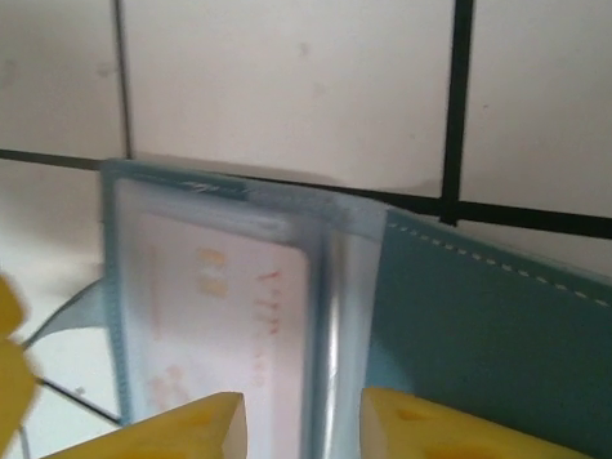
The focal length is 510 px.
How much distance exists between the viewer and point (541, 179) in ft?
0.311

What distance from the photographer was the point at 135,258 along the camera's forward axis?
15.0cm

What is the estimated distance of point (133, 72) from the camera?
0.147 metres

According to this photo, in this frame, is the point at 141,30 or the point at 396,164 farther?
the point at 141,30

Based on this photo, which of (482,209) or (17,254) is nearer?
(482,209)

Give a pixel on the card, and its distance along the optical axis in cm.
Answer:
(214, 315), 13.4 cm

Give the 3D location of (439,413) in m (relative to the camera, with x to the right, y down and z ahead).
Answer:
(0.021, 0.028, 0.078)

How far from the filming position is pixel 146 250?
0.146 meters

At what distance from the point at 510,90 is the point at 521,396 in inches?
2.12

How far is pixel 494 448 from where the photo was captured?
0.228ft

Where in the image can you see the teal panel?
(523,341)

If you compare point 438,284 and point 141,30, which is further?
point 141,30

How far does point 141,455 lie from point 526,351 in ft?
0.201

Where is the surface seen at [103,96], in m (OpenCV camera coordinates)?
(-0.063, -0.042, 0.156)

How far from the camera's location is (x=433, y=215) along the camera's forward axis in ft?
0.353

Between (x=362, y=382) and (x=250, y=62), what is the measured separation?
80 mm

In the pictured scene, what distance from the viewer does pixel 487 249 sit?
87 millimetres

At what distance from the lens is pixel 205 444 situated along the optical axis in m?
0.070

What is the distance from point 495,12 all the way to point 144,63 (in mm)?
95
